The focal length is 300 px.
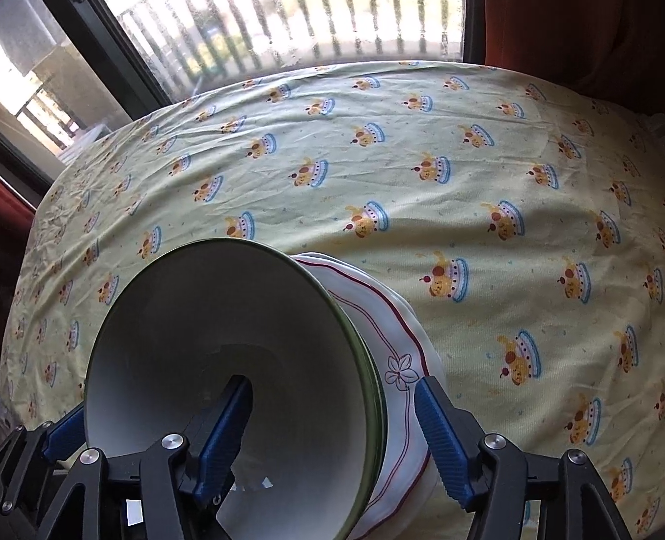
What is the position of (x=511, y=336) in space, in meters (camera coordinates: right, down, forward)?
(0.129, 0.045, 0.187)

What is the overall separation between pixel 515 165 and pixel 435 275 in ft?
0.506

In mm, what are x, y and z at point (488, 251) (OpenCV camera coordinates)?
(122, -17, 215)

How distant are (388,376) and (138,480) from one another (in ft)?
0.423

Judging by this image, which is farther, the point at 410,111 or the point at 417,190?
the point at 410,111

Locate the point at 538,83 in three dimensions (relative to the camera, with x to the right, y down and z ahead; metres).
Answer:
(0.291, -0.280, 0.297)

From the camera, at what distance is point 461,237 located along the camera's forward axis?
223 mm

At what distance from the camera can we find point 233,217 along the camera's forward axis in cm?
27.9

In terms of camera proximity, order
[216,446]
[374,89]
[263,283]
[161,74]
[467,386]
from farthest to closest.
[161,74], [374,89], [467,386], [263,283], [216,446]

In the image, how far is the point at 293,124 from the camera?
326mm

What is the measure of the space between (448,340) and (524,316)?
2.54 inches

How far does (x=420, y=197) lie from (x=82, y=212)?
506mm

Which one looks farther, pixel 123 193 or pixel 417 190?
pixel 123 193

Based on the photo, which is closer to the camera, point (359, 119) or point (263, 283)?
point (263, 283)

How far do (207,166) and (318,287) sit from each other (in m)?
0.307

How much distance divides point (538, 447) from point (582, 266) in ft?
0.501

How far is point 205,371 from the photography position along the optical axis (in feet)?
0.417

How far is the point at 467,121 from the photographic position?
0.933 ft

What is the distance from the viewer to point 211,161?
325 mm

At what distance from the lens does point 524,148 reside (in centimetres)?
25.7

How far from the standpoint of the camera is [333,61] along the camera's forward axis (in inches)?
66.59

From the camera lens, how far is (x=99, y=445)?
0.277ft

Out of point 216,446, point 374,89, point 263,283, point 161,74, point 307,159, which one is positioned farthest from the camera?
point 161,74
